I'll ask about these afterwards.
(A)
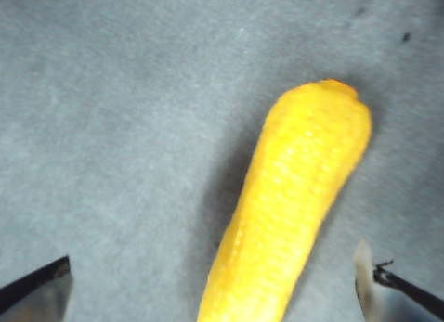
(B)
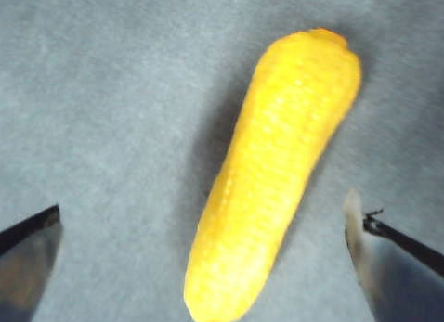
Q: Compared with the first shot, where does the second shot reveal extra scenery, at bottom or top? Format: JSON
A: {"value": "bottom"}
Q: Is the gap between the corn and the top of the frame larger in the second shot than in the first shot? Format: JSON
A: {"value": "no"}
